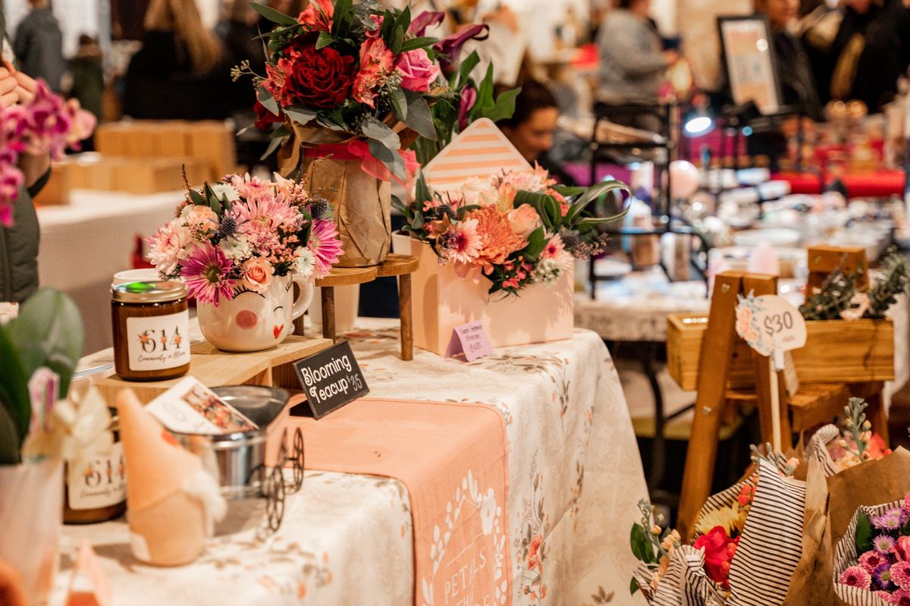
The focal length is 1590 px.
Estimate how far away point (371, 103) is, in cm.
210.5
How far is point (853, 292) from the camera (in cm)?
269.3
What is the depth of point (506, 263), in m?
2.276
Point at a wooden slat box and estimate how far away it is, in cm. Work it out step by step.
Position in the image: (809, 361)
Edge pixels: (667, 352), (892, 352)
Size in the image = 892 − 667 = 225 px
True size ≈ 38.0 cm
Depth = focal length × true size / size in the image = 1590 × 38.0 / 225 = 268.5 cm
